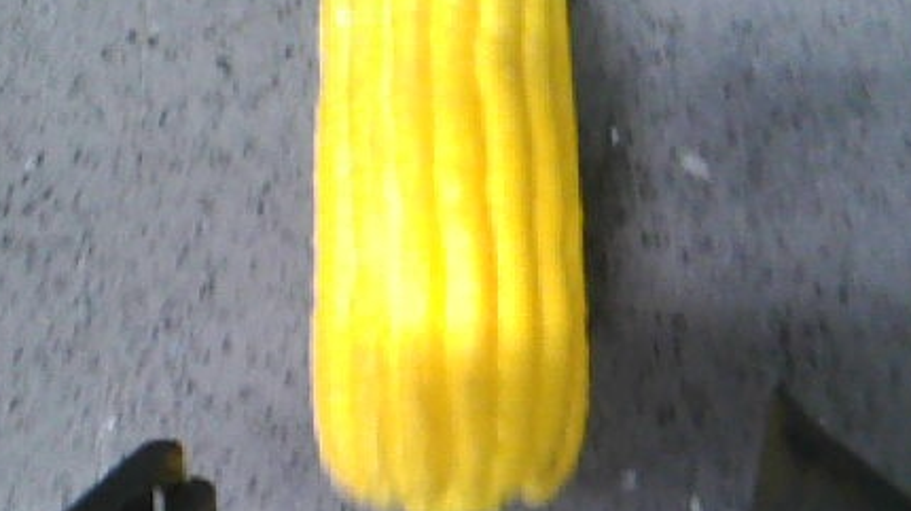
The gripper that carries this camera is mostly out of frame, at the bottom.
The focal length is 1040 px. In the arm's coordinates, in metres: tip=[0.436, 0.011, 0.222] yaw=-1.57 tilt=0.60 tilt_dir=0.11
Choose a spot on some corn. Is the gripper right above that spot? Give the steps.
Corn: at (448, 344)
Where the gripper would land: (511, 496)
Error right in the image ≈ -0.010 m
Error up in the image ≈ 0.026 m
Image right, in the arm's axes = (cos(yaw), sin(yaw)) = (cos(-1.57), sin(-1.57)) = (0.001, -1.000)
Image up, in the arm's axes = (-sin(yaw), cos(yaw)) = (1.000, 0.001)
Move = error right × image right + error up × image up = -0.010 × (0.001, -1.000) + 0.026 × (1.000, 0.001) = (0.026, 0.010) m
Goal = tip + move = (0.436, 0.011) + (0.026, 0.010) = (0.462, 0.021) m
Distance to move = √(0.026² + 0.010²) = 0.028 m
Lined up (within 0.02 m)? 0.028 ≥ 0.02, so no
